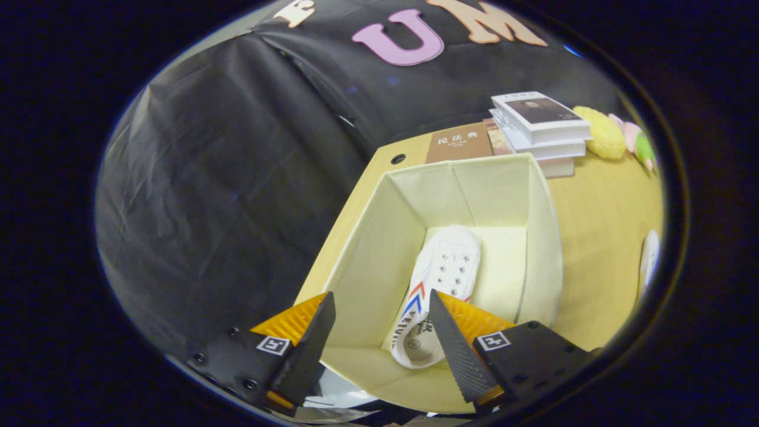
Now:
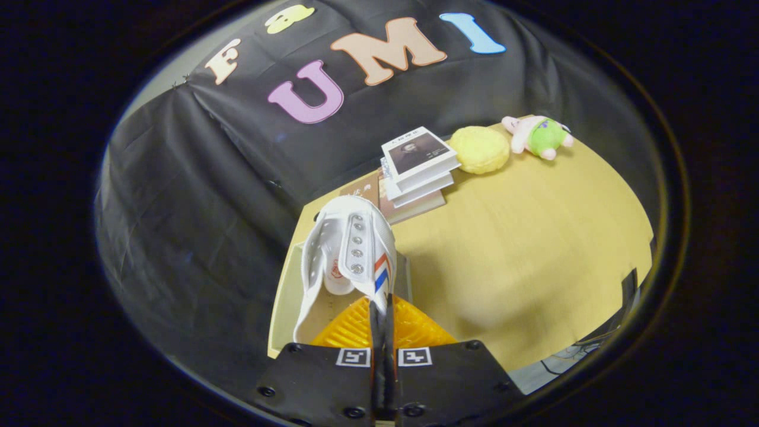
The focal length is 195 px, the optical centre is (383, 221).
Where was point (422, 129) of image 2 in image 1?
[538, 94]
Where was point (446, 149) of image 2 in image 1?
[577, 117]
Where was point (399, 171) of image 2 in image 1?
[530, 121]
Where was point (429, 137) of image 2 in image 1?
[551, 102]
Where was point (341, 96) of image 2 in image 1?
[441, 44]
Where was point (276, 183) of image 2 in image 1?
[353, 122]
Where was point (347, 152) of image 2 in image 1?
[445, 99]
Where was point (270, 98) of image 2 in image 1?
[355, 38]
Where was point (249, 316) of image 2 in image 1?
[283, 266]
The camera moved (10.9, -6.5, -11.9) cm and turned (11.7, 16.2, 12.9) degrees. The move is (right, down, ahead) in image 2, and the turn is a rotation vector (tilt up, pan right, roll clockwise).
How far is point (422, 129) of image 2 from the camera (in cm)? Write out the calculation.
Same point in image 1: (538, 94)
Lens distortion: too large to triangulate
Depth ~ 59.9 cm
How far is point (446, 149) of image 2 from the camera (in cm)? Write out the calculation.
Same point in image 1: (577, 117)
Lens distortion: too large to triangulate
Depth ~ 44.3 cm
